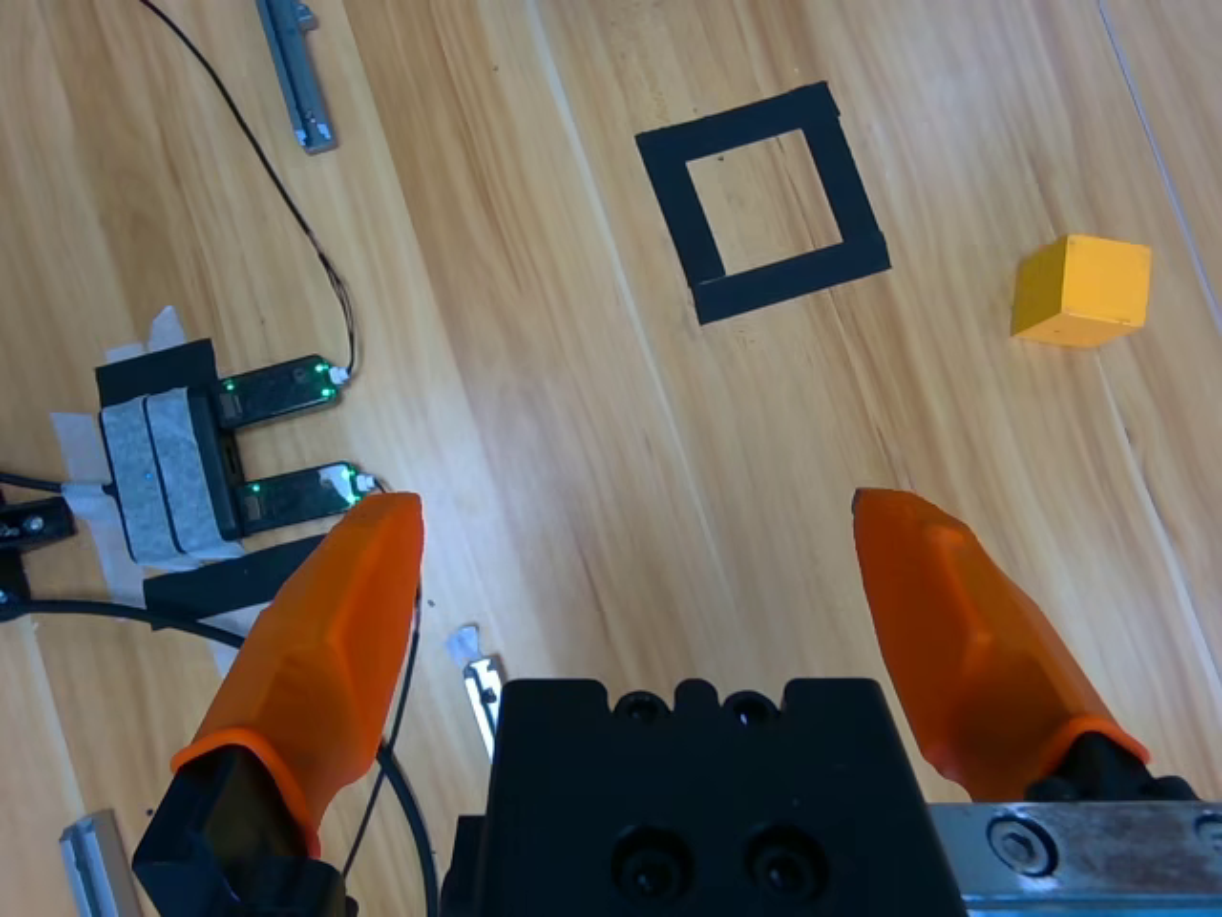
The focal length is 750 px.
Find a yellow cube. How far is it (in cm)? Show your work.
Pixel: (1083, 287)
Endpoints: (1075, 346), (1089, 238)
Size in pixels = √((1089 − 1075)² + (346 − 238)²) = 109 px
Actual size ≈ 5.2 cm
Depth = focal length × actual size ÷ size in pixels = 750 × 5.2 ÷ 109 = 35.8 cm
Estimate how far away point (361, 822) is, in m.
0.346
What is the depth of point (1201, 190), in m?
0.383
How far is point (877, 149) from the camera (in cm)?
37.7
